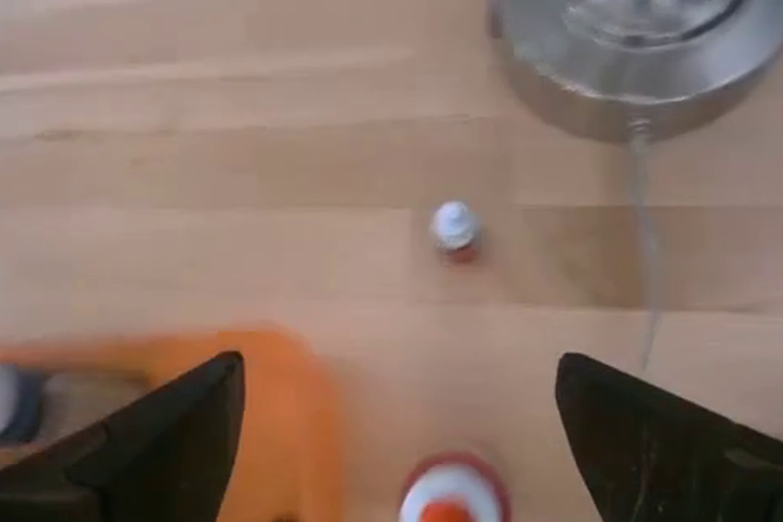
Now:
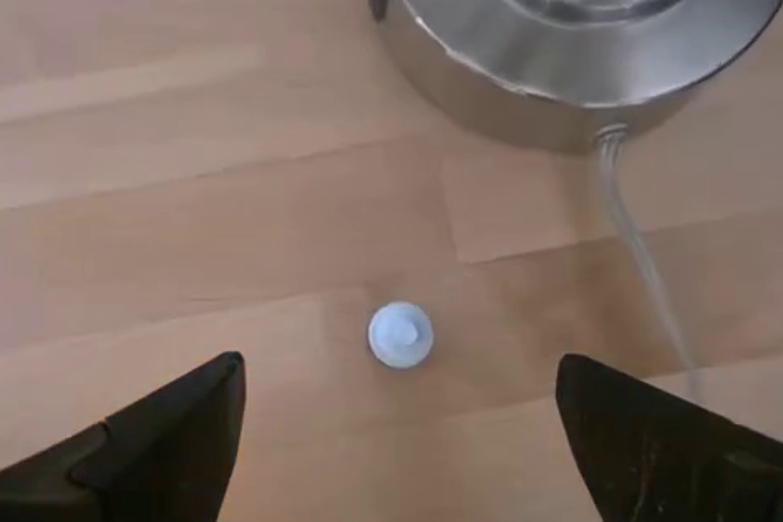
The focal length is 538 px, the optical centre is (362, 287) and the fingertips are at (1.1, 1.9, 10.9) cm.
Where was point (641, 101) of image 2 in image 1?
[668, 102]
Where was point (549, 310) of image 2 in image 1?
[567, 249]
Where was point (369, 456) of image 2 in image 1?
[420, 323]
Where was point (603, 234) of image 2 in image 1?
[623, 202]
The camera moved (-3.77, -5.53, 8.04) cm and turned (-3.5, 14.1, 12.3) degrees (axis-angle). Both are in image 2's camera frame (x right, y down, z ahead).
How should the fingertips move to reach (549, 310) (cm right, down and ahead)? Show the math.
In image 1: (567, 249)
Lens distortion: small
With the camera's turn undone = (567, 249) rotated by (3.5, -14.1, -12.3) degrees = (412, 192)
Shift in x = 412 - 549 = -137 px
Pixels from centre = 412 - 362 = 50 px
Depth = (focal length * move right - pixels from centre * move ahead) / shift = (538 * (-3.77) - 50 * 8.04) / (-137) = (-2028.26 - 402) / (-137) = -2430.26 / (-137) = 17.7 cm
Right of the camera = (x - centre x) * depth / focal length = (549 - 362) * 17.7 / 538 = 6.2 cm
Down from the camera = (y - centre y) * depth / focal length = (310 - 287) * 17.7 / 538 = 0.8 cm
Offset = (right, down, depth) - fingertips = (6.2, 0.8, 17.7) - (1.1, 1.9, 10.9) = (5.1, -1.1, 6.8) cm
Between the fingers? no
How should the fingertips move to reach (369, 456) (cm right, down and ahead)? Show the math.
In image 1: (420, 323)
Lens distortion: small
With the camera's turn undone = (420, 323) rotated by (3.5, -14.1, -12.3) degrees = (291, 291)
Shift in y = 291 - 456 = -165 px
Pixels from centre = 291 - 287 = 4 px
Depth = (focal length * move down - pixels from centre * move ahead) / shift = (538 * (-5.53) - 4 * 8.04) / (-165) = (-2975.14 - 32.16) / (-165) = -3007.3 / (-165) = 18.2 cm
Right of the camera = (x - centre x) * depth / focal length = (369 - 362) * 18.2 / 538 = 0.2 cm
Down from the camera = (y - centre y) * depth / focal length = (456 - 287) * 18.2 / 538 = 5.7 cm
Offset = (right, down, depth) - fingertips = (0.2, 5.7, 18.2) - (1.1, 1.9, 10.9) = (-0.9, 3.8, 7.3) cm
Between the fingers? no
